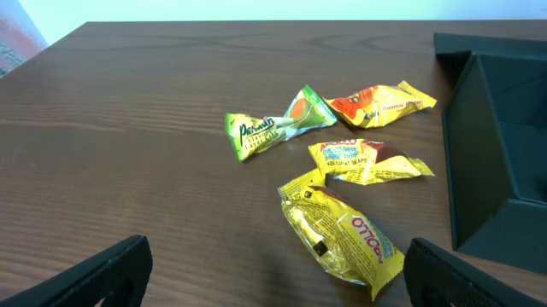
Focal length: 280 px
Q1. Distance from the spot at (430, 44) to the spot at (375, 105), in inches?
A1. ~10 inches

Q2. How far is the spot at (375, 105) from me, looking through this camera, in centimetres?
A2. ~31 centimetres

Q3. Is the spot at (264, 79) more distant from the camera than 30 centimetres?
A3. Yep

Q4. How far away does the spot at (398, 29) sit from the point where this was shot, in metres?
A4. ~0.51 metres

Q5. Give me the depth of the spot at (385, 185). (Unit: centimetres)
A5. ~27 centimetres

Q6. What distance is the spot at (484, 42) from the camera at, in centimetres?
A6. ~45 centimetres

